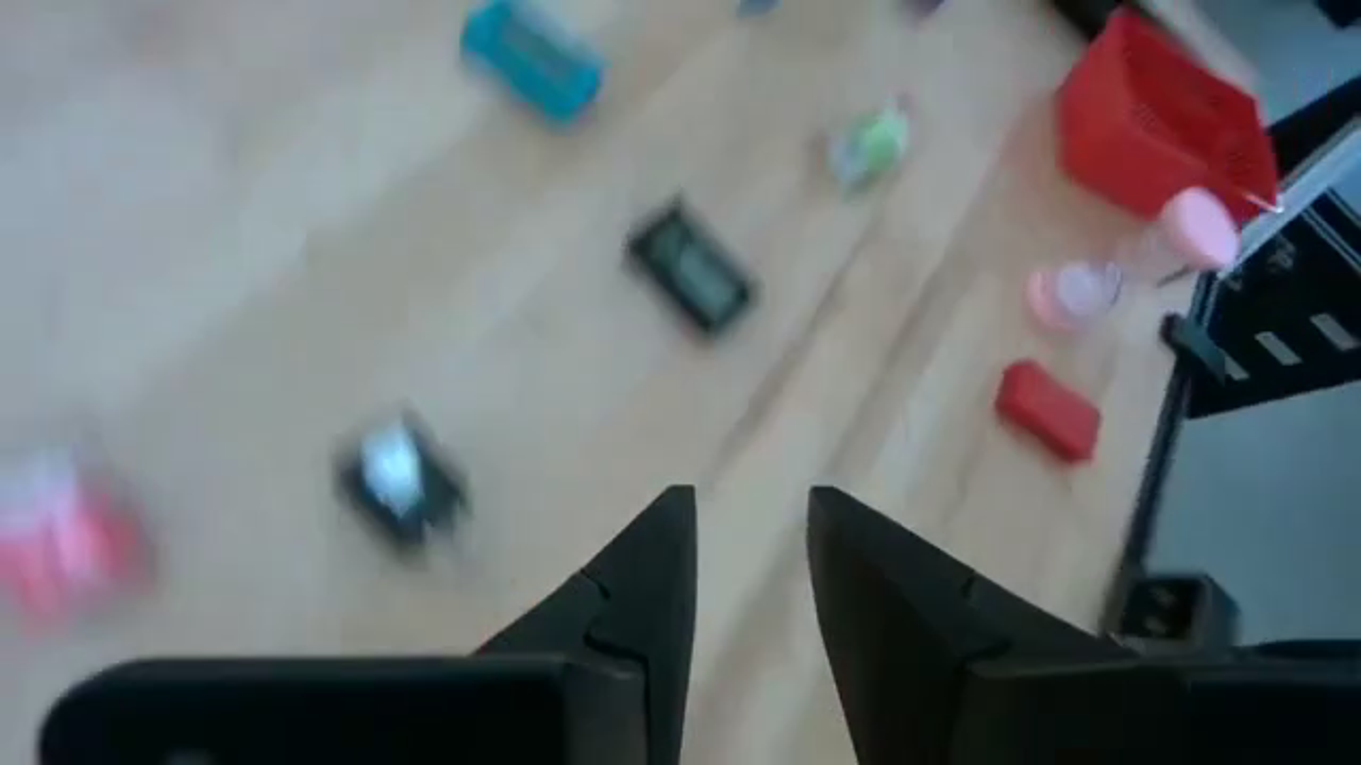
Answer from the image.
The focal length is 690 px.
Question: To put a marker next to the red block @ (1051, 411) on the side nearest the blue clock, should it go on the left or right of the red block @ (1051, 411) in the photo?
Answer: left

Question: Were the photo printed and hung upside down on a wall, which of the red block @ (1051, 411) or the blue clock would be seen nearer the floor?
Answer: the blue clock

Question: Does moving the red block @ (1051, 411) a short way to the left in the image take it farther from the blue clock?
Answer: no

Question: If this photo were flipped upside down, would the red block @ (1051, 411) appear above the blue clock?
Answer: yes

